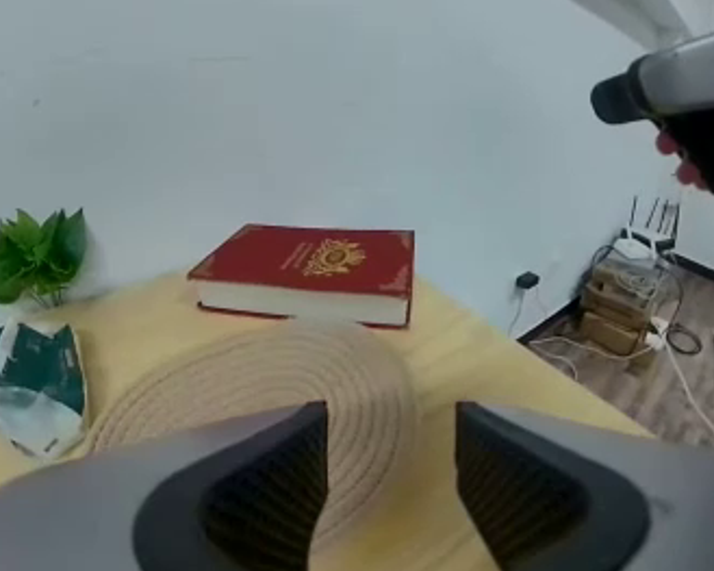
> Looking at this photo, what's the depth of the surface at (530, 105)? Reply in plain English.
Close to 73.7 centimeters.
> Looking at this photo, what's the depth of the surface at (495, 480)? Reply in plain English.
Close to 8.8 centimeters.
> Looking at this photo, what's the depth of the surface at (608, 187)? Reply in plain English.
Close to 118.7 centimeters.
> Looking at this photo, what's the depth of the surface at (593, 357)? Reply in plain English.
Close to 124.6 centimeters.
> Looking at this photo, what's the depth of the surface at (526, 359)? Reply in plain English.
Close to 32.9 centimeters.
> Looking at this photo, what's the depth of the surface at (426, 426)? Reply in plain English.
Close to 27.7 centimeters.
